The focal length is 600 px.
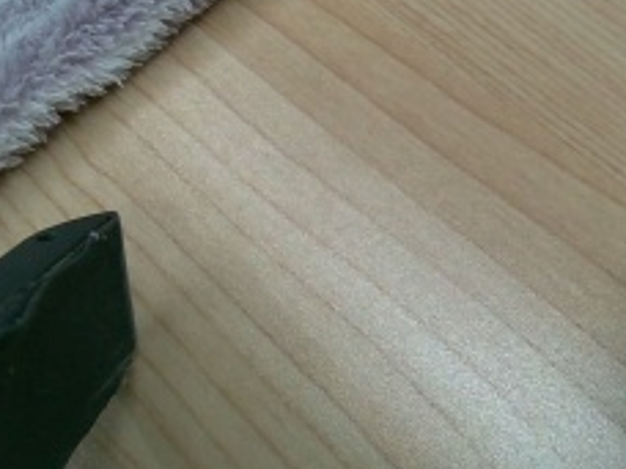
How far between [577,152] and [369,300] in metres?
0.049

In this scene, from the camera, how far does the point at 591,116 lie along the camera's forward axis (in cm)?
11.0

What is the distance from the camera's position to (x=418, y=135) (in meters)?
0.112

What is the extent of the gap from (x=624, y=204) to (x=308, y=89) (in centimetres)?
6.4

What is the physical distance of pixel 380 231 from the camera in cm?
10.5

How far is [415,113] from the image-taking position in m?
0.114

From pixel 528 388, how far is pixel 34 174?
0.316 feet

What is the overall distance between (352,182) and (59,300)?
0.056m

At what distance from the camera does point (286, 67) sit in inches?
4.77

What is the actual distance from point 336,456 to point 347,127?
59mm

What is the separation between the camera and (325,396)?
9.6cm

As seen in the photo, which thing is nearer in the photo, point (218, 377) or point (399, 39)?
point (218, 377)

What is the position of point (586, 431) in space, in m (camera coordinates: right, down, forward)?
(0.042, 0.030, 0.089)

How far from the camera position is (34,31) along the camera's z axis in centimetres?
12.0

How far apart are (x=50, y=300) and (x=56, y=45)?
7.0 centimetres

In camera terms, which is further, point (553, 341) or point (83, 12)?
point (83, 12)

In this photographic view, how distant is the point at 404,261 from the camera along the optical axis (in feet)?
0.337

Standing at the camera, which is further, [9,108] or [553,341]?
[9,108]

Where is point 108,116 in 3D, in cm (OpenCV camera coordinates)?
(-4.0, -2.3, 12.0)

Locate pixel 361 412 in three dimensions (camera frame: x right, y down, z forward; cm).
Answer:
(0.8, 2.8, 9.4)

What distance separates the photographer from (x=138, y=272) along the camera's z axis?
10.7 cm
